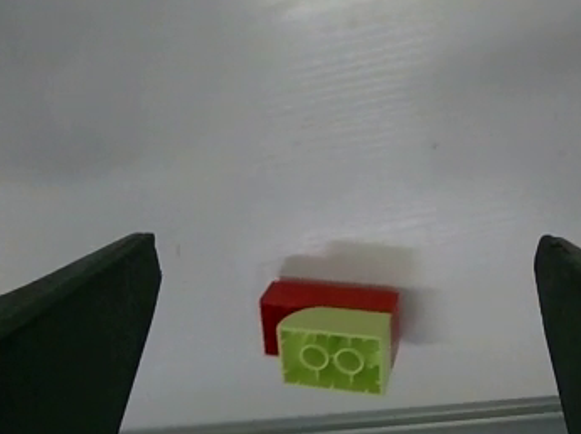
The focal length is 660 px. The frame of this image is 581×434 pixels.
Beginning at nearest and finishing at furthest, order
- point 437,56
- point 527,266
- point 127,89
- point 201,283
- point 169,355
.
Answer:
point 437,56 → point 527,266 → point 127,89 → point 201,283 → point 169,355

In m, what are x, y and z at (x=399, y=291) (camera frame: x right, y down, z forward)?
(0.053, 0.036, 0.319)

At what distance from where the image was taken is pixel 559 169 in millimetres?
269

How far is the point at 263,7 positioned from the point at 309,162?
0.07m

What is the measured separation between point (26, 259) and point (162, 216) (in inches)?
3.78

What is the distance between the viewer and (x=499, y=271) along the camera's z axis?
0.30m

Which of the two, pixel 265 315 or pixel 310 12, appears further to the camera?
pixel 265 315

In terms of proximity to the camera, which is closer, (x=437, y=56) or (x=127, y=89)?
(x=437, y=56)

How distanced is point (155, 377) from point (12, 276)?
0.10 meters

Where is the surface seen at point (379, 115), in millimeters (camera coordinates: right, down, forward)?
(39, -45, 285)

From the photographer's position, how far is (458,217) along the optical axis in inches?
11.53

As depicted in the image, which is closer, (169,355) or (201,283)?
(201,283)

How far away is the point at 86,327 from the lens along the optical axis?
12.0cm

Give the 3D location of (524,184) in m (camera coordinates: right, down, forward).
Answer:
(0.101, -0.014, 0.276)

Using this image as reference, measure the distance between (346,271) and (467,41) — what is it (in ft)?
0.41

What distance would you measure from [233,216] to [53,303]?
0.735 ft

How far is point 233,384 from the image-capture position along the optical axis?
0.38m

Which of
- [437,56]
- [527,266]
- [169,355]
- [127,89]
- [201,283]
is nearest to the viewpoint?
[437,56]

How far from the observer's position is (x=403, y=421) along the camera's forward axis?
35.5cm

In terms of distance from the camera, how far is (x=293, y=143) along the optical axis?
0.30 meters

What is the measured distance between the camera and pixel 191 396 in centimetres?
39.2

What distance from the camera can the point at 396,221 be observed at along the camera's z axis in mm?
304

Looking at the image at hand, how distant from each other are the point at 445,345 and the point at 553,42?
0.15 m
